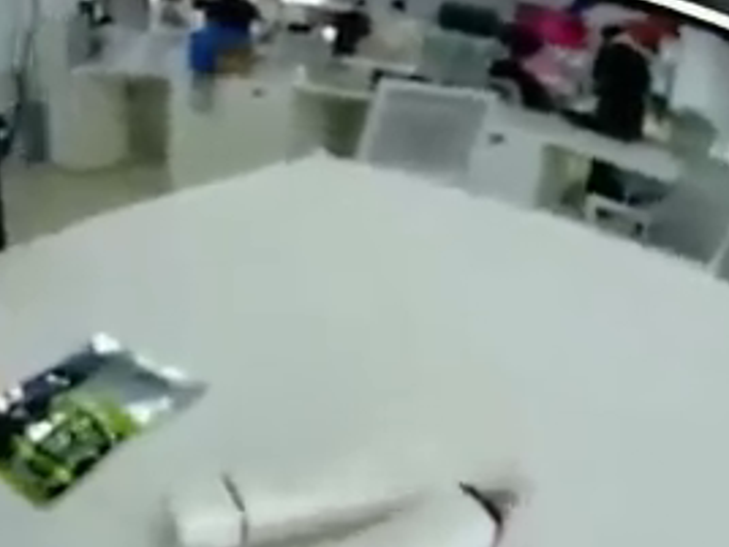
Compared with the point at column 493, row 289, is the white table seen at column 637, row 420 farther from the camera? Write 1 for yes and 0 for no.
0
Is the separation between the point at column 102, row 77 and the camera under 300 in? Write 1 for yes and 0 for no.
1
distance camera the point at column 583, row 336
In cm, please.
58.3 cm
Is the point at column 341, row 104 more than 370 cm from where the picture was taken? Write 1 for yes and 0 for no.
0
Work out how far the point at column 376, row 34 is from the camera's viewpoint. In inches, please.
176.1 in
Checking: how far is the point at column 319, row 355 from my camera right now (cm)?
46.8 cm
